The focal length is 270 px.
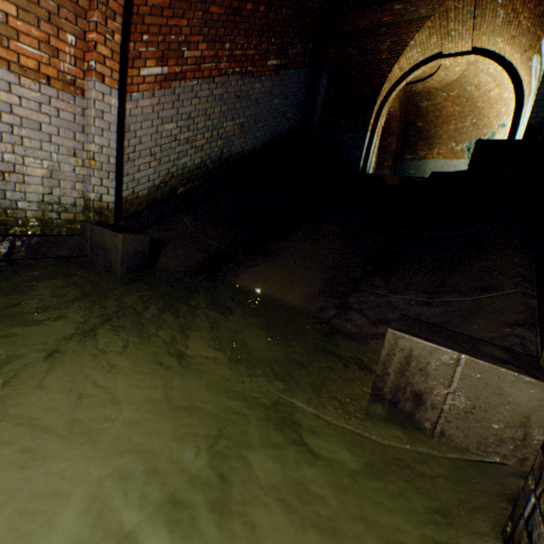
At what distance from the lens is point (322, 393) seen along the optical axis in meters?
1.94

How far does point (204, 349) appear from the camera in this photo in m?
2.55

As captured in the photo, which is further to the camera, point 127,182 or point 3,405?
point 127,182

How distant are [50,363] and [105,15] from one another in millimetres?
3472

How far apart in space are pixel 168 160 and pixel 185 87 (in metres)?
1.09

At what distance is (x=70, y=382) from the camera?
1946 mm

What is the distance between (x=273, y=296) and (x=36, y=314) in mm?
2231

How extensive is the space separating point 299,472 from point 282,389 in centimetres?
75

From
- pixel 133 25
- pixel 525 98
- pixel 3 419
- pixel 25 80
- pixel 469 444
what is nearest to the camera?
pixel 469 444

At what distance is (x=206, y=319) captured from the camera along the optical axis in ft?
9.46

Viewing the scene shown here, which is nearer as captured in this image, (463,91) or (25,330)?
(25,330)

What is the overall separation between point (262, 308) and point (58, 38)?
3466mm

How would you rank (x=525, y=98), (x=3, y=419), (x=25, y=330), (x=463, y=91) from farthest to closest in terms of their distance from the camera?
(x=463, y=91)
(x=525, y=98)
(x=25, y=330)
(x=3, y=419)

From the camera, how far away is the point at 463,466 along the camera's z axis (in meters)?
1.33

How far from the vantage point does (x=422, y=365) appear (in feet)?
4.58

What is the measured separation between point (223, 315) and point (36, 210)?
2.41m

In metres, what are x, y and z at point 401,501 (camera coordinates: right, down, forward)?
(0.58, 1.02, 1.21)

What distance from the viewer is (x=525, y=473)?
120 cm

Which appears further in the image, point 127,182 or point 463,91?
point 463,91

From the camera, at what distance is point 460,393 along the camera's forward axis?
132 cm

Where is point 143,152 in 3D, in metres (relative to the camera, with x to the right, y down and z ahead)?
(-1.80, -1.67, 3.80)

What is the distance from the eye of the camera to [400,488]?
128 cm

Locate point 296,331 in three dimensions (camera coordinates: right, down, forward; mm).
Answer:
(233, 567, 2611)
